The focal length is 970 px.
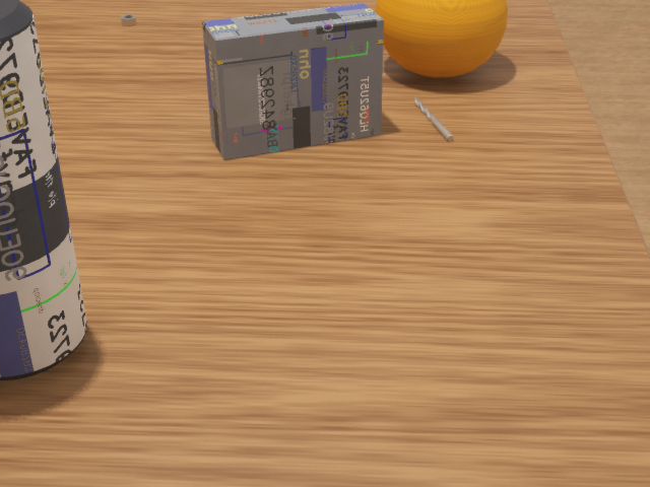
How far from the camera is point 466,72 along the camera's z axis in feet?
1.95

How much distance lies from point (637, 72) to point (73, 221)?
2.16 meters

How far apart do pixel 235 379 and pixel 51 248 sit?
82 mm

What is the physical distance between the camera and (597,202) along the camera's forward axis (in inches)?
18.68

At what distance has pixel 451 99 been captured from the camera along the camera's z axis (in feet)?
1.90

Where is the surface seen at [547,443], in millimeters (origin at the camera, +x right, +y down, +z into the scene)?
(77, 69, 334)

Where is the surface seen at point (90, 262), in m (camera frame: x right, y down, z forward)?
(-0.103, 0.008, 0.433)

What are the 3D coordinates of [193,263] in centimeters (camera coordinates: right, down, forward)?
(-5.8, 0.9, 43.2)

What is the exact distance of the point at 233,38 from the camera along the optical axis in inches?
18.93

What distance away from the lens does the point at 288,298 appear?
0.41m

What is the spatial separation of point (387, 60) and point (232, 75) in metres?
0.17

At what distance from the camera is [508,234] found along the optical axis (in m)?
0.45

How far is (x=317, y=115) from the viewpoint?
1.701 feet

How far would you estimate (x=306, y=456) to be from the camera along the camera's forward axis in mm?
331

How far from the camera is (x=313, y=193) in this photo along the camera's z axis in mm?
484
